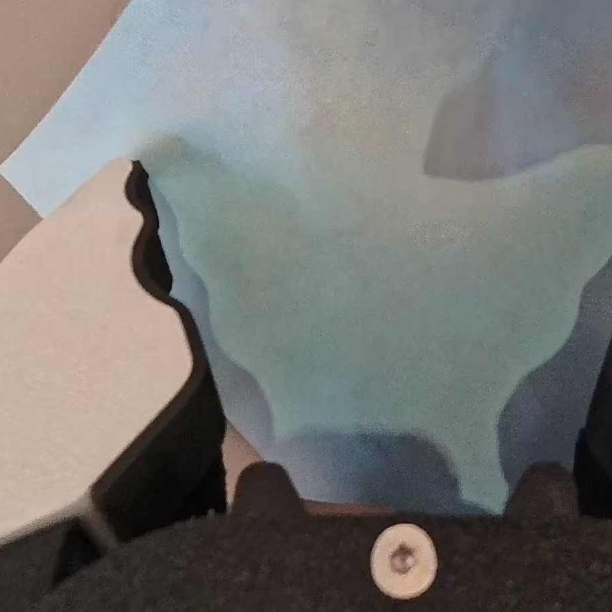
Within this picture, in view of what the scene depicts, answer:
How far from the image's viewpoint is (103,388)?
0.079m

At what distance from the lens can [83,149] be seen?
14.5 centimetres

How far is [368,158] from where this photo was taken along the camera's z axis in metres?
0.131

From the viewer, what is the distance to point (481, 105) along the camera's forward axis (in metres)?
0.124

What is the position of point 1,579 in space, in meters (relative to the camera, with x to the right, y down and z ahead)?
(-0.027, 0.024, 0.065)

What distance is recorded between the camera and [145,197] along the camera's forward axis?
0.390 ft

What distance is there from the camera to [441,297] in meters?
0.133

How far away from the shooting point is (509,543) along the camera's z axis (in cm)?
5.4

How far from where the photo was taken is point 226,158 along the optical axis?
138 millimetres

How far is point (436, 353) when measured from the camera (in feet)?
0.443
